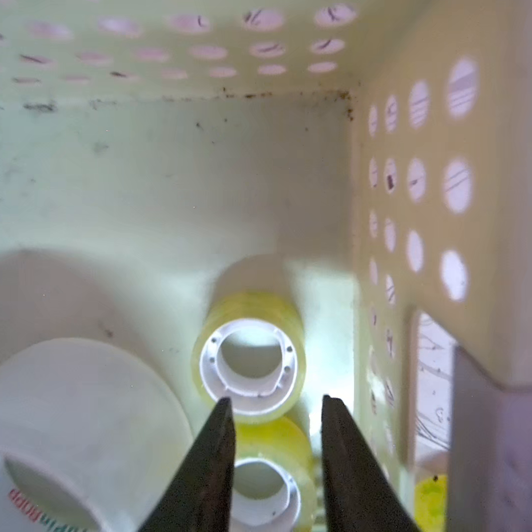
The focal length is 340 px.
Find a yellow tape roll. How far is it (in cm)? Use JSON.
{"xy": [257, 313], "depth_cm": 12.2}
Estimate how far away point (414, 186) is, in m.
0.07
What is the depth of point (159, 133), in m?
0.12
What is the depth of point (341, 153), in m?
0.12
